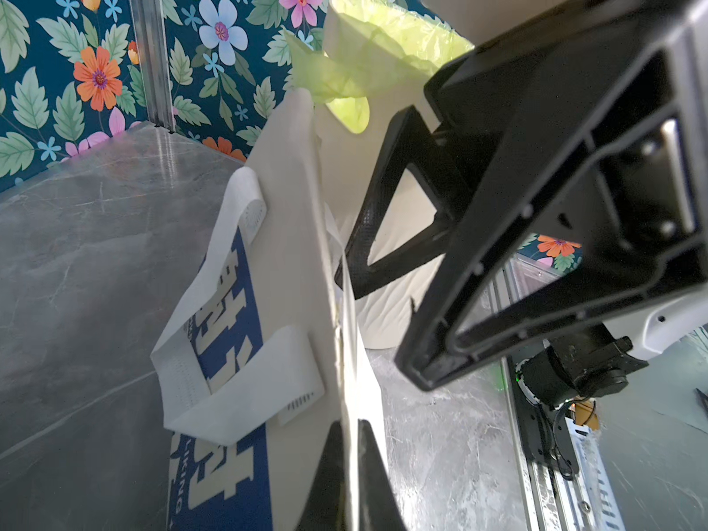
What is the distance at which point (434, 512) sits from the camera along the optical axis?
0.30 m

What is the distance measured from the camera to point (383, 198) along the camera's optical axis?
133 mm

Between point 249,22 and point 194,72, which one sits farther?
point 194,72

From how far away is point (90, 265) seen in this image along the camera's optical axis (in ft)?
1.20

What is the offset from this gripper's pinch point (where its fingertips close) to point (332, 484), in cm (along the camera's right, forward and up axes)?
(-0.5, -3.1, 0.7)

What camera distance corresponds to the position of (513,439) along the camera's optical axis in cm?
38.8

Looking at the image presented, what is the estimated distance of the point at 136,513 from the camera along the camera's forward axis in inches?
9.46

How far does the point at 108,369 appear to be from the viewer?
0.30 metres

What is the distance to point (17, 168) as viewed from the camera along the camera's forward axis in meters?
0.40

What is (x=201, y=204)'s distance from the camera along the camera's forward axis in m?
0.49

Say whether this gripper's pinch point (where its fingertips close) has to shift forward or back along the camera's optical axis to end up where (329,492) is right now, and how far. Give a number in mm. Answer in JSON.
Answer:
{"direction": "back", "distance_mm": 32}

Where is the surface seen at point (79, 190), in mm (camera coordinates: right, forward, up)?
(-398, 434, 102)

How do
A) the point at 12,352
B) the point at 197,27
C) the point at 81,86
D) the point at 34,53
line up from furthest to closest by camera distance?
the point at 197,27
the point at 81,86
the point at 34,53
the point at 12,352

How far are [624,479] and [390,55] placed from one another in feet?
1.84

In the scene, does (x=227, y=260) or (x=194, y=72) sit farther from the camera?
(x=194, y=72)

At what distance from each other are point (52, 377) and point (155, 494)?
147 millimetres

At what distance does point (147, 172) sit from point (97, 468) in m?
0.42

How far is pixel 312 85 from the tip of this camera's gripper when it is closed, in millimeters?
218

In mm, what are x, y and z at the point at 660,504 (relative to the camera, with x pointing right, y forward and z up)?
(407, 388, -296)

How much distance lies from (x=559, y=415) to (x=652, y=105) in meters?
0.49

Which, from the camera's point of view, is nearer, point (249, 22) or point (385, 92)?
point (385, 92)

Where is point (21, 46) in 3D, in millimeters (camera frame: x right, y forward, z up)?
(-404, 365, 251)

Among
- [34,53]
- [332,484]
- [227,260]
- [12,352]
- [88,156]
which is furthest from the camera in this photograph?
[88,156]

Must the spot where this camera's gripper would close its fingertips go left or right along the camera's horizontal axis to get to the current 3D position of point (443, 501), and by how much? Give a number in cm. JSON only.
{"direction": "right", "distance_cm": 9.5}

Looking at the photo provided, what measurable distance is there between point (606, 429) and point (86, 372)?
67.2 cm

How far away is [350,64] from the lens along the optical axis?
0.20 meters

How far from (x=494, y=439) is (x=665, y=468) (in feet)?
0.93
